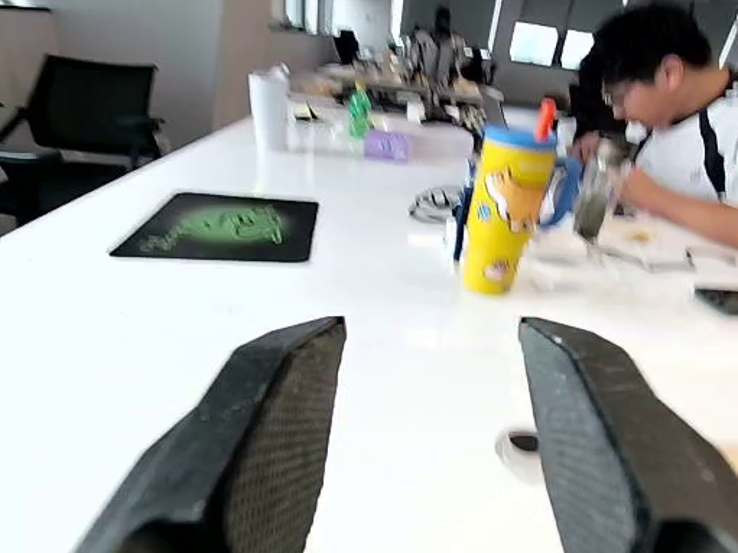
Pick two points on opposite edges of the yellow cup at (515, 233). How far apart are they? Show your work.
Actual span ~ 19.1 cm
Opposite edges: (504, 292), (534, 139)
Apparent span = sqrt((534 - 504)**2 + (292 - 139)**2) = 156 px
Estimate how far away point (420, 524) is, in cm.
29.3
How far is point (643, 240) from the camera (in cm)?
84.2
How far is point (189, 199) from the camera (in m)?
0.748
